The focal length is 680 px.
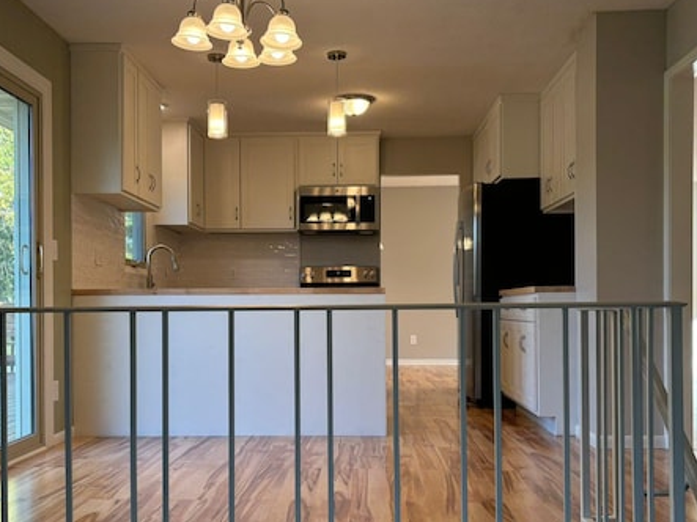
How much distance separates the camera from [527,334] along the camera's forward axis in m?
4.32

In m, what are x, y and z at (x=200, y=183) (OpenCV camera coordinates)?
(-1.30, -0.68, 5.97)

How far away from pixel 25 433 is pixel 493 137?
386 cm

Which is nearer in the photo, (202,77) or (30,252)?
(30,252)

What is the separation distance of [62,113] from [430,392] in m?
3.68

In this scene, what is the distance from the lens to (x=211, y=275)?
6335mm

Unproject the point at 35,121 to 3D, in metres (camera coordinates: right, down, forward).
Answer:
(-1.66, -0.73, 3.61)

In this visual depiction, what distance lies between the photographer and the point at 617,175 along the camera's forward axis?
369cm

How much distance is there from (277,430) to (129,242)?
2.20 metres

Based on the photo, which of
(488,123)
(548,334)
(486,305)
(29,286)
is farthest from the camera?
(488,123)

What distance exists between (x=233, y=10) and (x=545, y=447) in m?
2.72

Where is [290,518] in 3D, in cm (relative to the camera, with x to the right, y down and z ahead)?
(-22, 96, 246)

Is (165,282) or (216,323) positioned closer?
(216,323)

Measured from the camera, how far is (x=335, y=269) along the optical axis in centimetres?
616

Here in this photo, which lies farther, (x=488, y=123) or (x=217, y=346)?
(x=488, y=123)

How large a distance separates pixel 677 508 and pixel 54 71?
372cm

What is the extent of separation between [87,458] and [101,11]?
230 cm

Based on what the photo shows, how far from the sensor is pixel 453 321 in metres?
8.12

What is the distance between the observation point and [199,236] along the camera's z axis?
6.31m

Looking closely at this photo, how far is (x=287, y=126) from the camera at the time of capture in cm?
589

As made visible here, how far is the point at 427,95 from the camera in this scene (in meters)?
5.04

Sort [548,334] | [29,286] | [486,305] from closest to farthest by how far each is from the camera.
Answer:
[486,305], [29,286], [548,334]

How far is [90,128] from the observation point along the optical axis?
4015 mm
